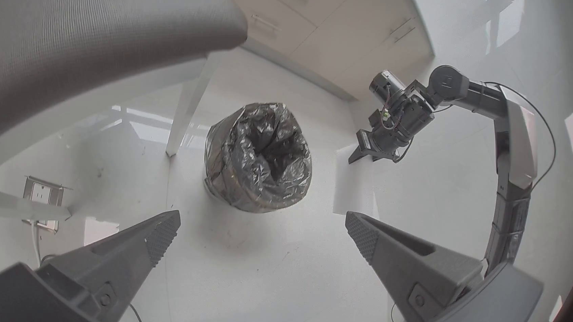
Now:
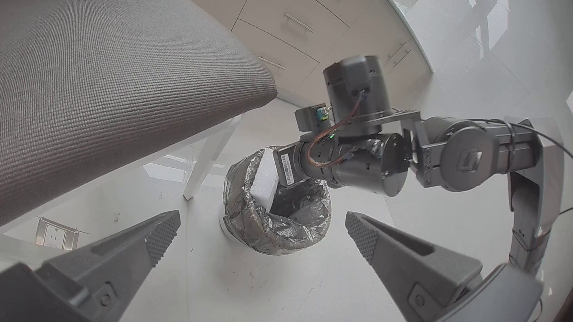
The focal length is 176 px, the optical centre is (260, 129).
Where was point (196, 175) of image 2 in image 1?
[176, 130]
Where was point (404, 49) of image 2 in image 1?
[408, 25]
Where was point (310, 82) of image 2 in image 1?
[306, 47]
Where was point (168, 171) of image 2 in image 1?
[152, 127]
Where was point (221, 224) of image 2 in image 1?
[202, 185]
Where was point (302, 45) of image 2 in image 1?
[300, 7]
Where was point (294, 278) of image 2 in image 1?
[271, 240]
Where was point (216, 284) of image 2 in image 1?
[195, 241]
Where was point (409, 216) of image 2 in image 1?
[392, 194]
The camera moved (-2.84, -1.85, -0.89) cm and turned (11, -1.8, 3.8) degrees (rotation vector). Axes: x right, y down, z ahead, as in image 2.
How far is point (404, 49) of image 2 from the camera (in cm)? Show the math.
Same point in image 1: (408, 25)
Lens distortion: too large to triangulate
Depth: about 75.5 cm
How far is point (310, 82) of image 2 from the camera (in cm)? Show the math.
Same point in image 1: (306, 47)
Lens distortion: too large to triangulate
Depth: about 92.1 cm
